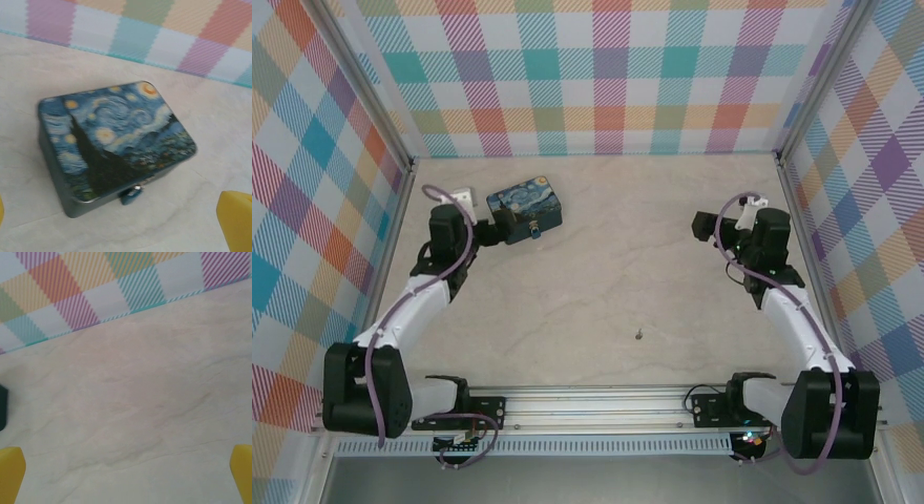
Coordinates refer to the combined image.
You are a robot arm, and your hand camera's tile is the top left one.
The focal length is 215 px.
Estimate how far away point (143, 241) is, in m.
0.26
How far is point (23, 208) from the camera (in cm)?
24.5
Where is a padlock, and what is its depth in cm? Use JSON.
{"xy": [131, 194], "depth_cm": 26.0}
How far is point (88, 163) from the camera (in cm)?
21.9
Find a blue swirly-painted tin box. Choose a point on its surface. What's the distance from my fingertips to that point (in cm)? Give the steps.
Where the fingertips would meet: at (109, 202), depth ~ 9.3 cm
Blue swirly-painted tin box: at (111, 143), depth ~ 24.0 cm
Ahead = object depth - fingertip depth = 24.0 - 9.3 = 14.7 cm
Right of the fingertips ~ 0.3 cm
Down from the fingertips ~ -1.1 cm
Total distance = sqrt(ahead**2 + right**2 + down**2) = sqrt(14.7**2 + 0.3**2 + (-1.1)**2) = 14.7 cm
